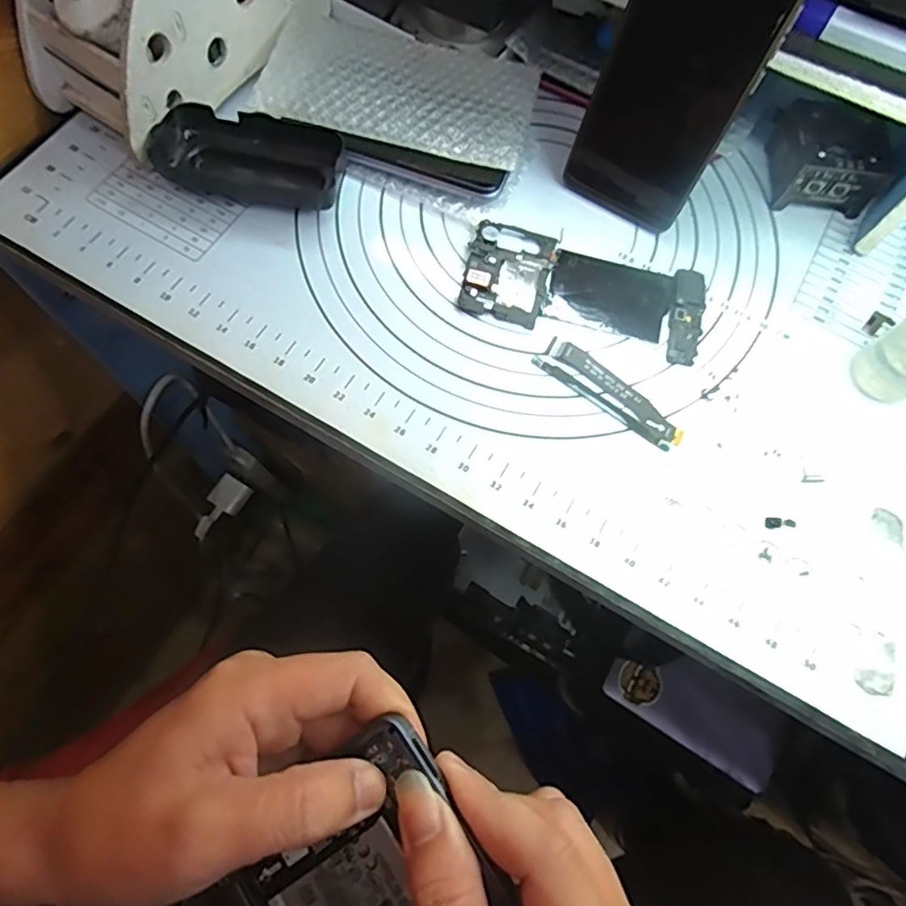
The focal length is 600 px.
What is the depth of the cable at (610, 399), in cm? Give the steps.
Edge pixels: (546, 348), (682, 440)
Actual size ≈ 9.3 cm
Size in the image = √((682 - 546)² + (440 - 348)²) = 164 px
Depth = focal length × actual size / size in the image = 600 × 9.3 / 164 = 34.0 cm
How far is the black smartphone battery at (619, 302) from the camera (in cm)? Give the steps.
Edge pixels: (550, 282), (668, 311)
Actual size ≈ 7.3 cm
Size in the image = √((668 - 550)² + (311 - 282)²) = 122 px
Depth = focal length × actual size / size in the image = 600 × 7.3 / 122 = 35.9 cm
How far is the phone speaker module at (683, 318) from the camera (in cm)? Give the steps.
Edge pixels: (692, 270), (680, 365)
Actual size ≈ 5.7 cm
Size in the image = √((692 - 680)² + (365 - 270)²) = 96 px
Depth = focal length × actual size / size in the image = 600 × 5.7 / 96 = 35.6 cm
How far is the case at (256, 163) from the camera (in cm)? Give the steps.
Edge pixels: (148, 138), (338, 178)
Actual size ≈ 12.0 cm
Size in the image = √((338 - 148)² + (178 - 138)²) = 194 px
Depth = focal length × actual size / size in the image = 600 × 12.0 / 194 = 37.1 cm
